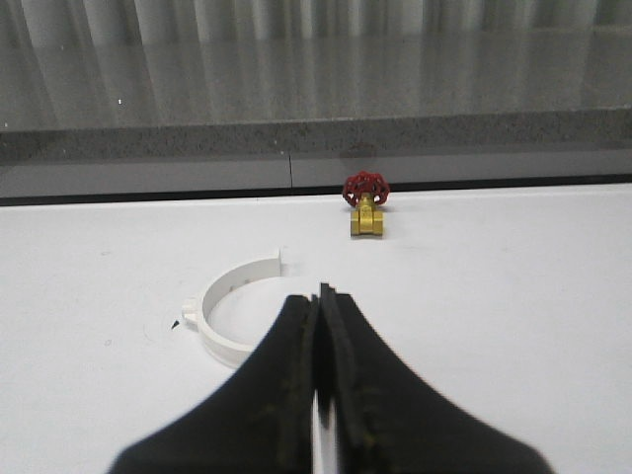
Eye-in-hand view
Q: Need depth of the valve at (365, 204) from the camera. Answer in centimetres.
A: 51.6 cm
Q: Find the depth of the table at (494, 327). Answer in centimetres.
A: 37.6 cm
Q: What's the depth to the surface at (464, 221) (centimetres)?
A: 52.0 cm
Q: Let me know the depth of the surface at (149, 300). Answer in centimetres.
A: 42.8 cm
